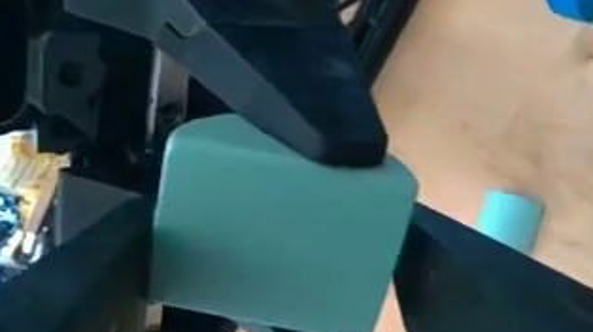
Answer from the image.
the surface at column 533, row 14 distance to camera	41.7 cm.
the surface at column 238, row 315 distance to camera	9.5 cm.
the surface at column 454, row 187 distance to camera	42.5 cm.
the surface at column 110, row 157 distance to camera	16.3 cm.
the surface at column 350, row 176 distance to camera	9.0 cm.
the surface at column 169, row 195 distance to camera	9.0 cm.
